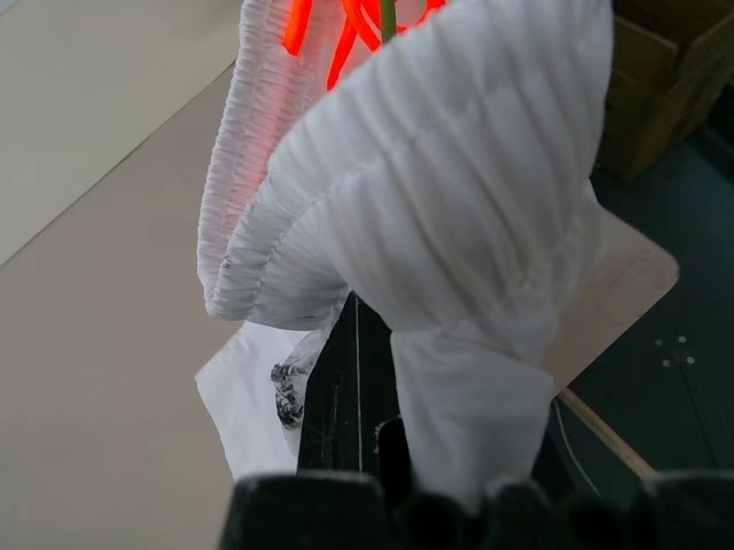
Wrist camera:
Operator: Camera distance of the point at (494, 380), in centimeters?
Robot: 7.8 cm.
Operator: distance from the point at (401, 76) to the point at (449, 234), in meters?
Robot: 0.029 m.
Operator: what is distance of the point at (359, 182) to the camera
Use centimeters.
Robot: 8.2 cm.
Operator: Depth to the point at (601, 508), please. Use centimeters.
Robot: 5.6 cm.
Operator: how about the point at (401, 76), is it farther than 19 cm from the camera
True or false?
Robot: False.
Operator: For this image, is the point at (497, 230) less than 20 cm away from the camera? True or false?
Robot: True.
